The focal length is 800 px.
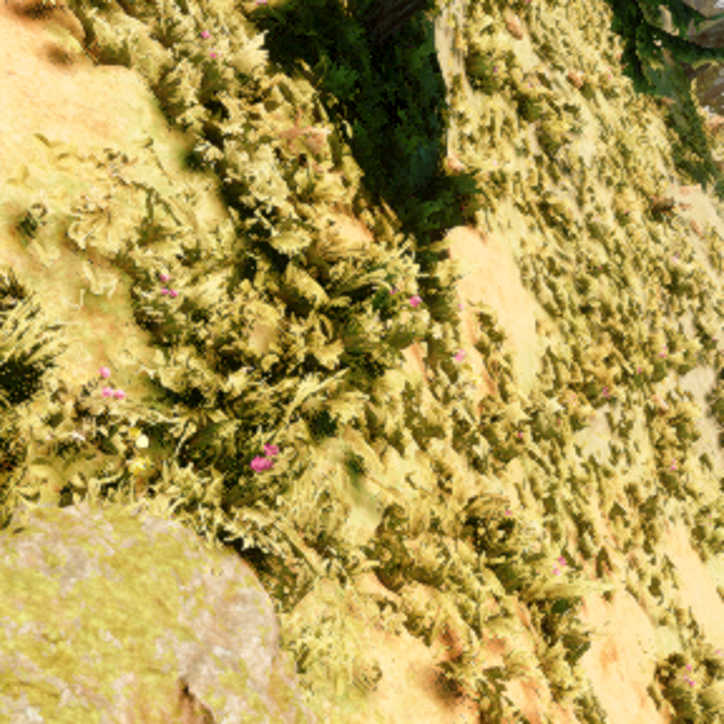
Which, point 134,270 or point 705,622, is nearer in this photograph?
point 134,270

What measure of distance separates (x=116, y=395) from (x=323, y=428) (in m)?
1.10

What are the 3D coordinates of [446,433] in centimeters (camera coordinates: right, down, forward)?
(50, 39, 477)

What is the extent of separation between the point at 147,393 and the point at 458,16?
24.2 ft

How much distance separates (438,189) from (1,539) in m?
5.33

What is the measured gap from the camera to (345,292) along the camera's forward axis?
4156mm

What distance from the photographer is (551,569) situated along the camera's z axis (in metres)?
4.69

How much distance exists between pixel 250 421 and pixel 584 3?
13.2 meters

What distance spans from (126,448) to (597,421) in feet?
25.4

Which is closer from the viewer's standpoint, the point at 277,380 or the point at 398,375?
the point at 277,380

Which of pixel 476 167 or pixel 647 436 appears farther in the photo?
pixel 647 436

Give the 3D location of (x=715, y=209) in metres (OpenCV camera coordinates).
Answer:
(7.12, -3.10, 15.77)

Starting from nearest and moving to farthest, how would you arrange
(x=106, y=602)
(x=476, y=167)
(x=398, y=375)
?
(x=106, y=602)
(x=398, y=375)
(x=476, y=167)

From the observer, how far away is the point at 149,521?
2.95 m

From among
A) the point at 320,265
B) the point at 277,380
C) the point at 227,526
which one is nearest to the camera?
the point at 227,526

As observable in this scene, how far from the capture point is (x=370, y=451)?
3.83 m

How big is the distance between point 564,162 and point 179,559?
957 centimetres

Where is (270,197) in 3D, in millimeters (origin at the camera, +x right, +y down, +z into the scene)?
(-469, -861, 4078)

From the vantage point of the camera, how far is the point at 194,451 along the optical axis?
3199mm

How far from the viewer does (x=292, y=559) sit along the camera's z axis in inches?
133

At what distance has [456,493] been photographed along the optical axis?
14.5 feet

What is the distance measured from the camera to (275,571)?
3.24 m

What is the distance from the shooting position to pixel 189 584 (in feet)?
9.17
